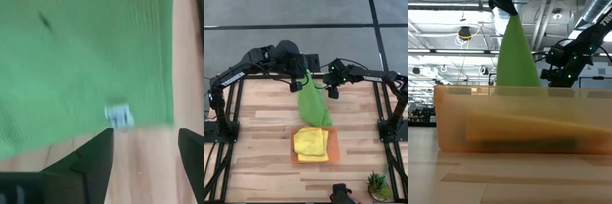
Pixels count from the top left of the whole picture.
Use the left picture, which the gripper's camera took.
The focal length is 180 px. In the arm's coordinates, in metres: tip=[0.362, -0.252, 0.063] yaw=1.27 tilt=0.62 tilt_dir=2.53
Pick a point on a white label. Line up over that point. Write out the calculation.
White label: at (117, 115)
Going straight down, the gripper lands at: (124, 138)
Gap right in the picture ~ -0.008 m
Gap up in the picture ~ 0.022 m
Picture right, in the arm's axes = (cos(yaw), sin(yaw)) = (cos(1.27), sin(1.27)) = (0.296, 0.955)
Picture up, in the arm's axes = (-sin(yaw), cos(yaw)) = (-0.955, 0.296)
Move = gap right * picture right + gap up * picture up = -0.008 * (0.296, 0.955) + 0.022 * (-0.955, 0.296) = (-0.023, -0.001) m
Target = tip + move = (0.362, -0.252) + (-0.023, -0.001) = (0.339, -0.253) m
Length of the move = sqrt((-0.023)**2 + (-0.001)**2) = 0.023 m
Already lined up (within 0.02 m)? 0.023 >= 0.02, so no
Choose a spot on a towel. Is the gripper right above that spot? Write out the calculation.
Towel: at (60, 62)
Going straight down, the gripper lands at: (124, 138)
Gap right in the picture ~ -0.064 m
Gap up in the picture ~ 0.070 m
Picture right, in the arm's axes = (cos(yaw), sin(yaw)) = (cos(1.27), sin(1.27)) = (0.296, 0.955)
Picture up, in the arm's axes = (-sin(yaw), cos(yaw)) = (-0.955, 0.296)
Move = gap right * picture right + gap up * picture up = -0.064 * (0.296, 0.955) + 0.070 * (-0.955, 0.296) = (-0.086, -0.040) m
Target = tip + move = (0.362, -0.252) + (-0.086, -0.040) = (0.276, -0.292) m
Length of the move = sqrt((-0.086)**2 + (-0.040)**2) = 0.095 m
Lined up (within 0.02 m)? 0.095 >= 0.02, so no
